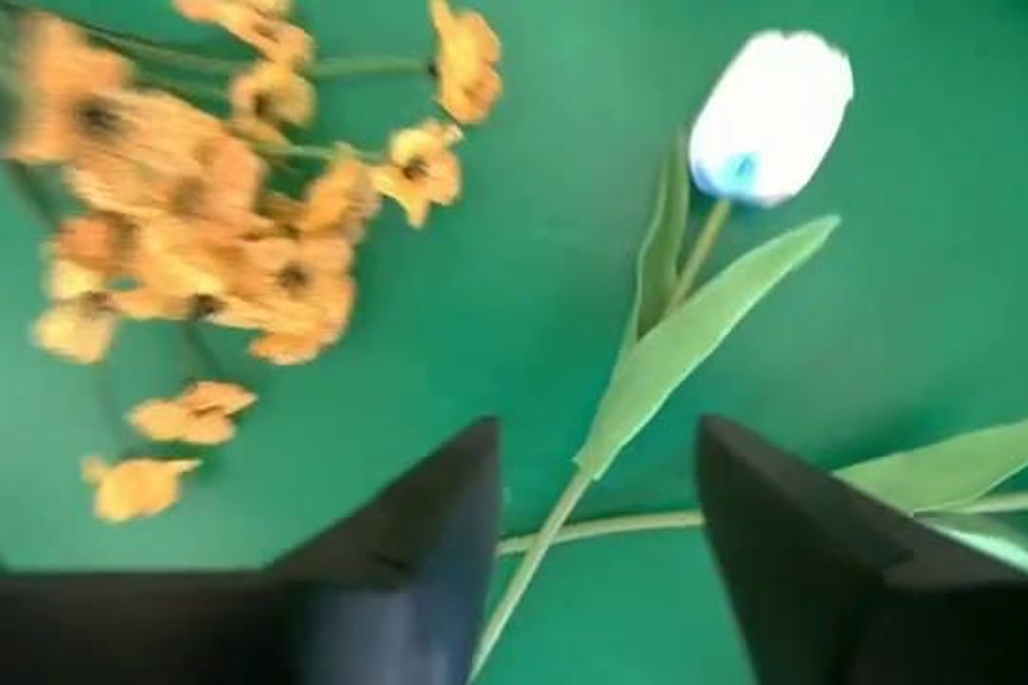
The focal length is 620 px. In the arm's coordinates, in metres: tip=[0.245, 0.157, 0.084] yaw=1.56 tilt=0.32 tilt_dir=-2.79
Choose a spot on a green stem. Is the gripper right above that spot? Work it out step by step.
Green stem: at (720, 212)
Spot straight below the gripper: (612, 377)
Offset right in the picture ≈ 0.033 m
Offset up in the picture ≈ 0.053 m
Picture right, in the arm's axes = (cos(yaw), sin(yaw)) = (cos(1.56), sin(1.56)) = (0.011, 1.000)
Picture up, in the arm's axes = (-sin(yaw), cos(yaw)) = (-1.000, 0.011)
Move = offset right × picture right + offset up × picture up = 0.033 × (0.011, 1.000) + 0.053 × (-1.000, 0.011) = (-0.053, 0.034) m
Target = tip + move = (0.245, 0.157) + (-0.053, 0.034) = (0.192, 0.191) m
Distance to move = √((-0.053)² + 0.034²) = 0.063 m
Lined up (within 0.02 m)? 0.063 ≥ 0.02, so no
